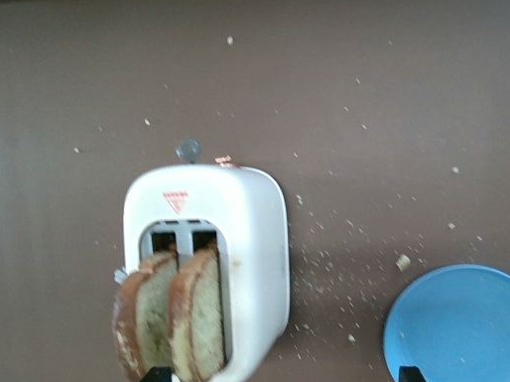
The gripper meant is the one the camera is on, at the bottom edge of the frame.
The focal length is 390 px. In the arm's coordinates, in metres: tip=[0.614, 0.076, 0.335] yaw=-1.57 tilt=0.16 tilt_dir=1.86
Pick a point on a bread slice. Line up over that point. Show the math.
Bread slice: at (195, 326)
Going straight down, the gripper lands at: (343, 242)
Error right in the picture ≈ -0.104 m
Error up in the picture ≈ -0.034 m
Picture right, in the arm's axes = (cos(yaw), sin(yaw)) = (cos(-1.57), sin(-1.57)) = (0.001, -1.000)
Picture up, in the arm's axes = (-sin(yaw), cos(yaw)) = (1.000, 0.001)
Move = error right × picture right + error up × picture up = -0.104 × (0.001, -1.000) + (-0.034) × (1.000, 0.001) = (-0.034, 0.104) m
Target = tip + move = (0.614, 0.076) + (-0.034, 0.104) = (0.580, 0.180) m
Length of the move = √((-0.034)² + 0.104²) = 0.109 m
Lined up before moving (within 0.02 m)? 0.109 ≥ 0.02, so no
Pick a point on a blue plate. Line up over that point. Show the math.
Blue plate: at (464, 323)
Going straight down, the gripper lands at: (343, 242)
Error right in the picture ≈ 0.153 m
Error up in the picture ≈ -0.103 m
Picture right, in the arm's axes = (cos(yaw), sin(yaw)) = (cos(-1.57), sin(-1.57)) = (0.001, -1.000)
Picture up, in the arm's axes = (-sin(yaw), cos(yaw)) = (1.000, 0.001)
Move = error right × picture right + error up × picture up = 0.153 × (0.001, -1.000) + (-0.103) × (1.000, 0.001) = (-0.103, -0.153) m
Target = tip + move = (0.614, 0.076) + (-0.103, -0.153) = (0.511, -0.077) m
Length of the move = √((-0.103)² + (-0.153)²) = 0.184 m
Lined up before moving (within 0.02 m)? 0.184 ≥ 0.02, so no
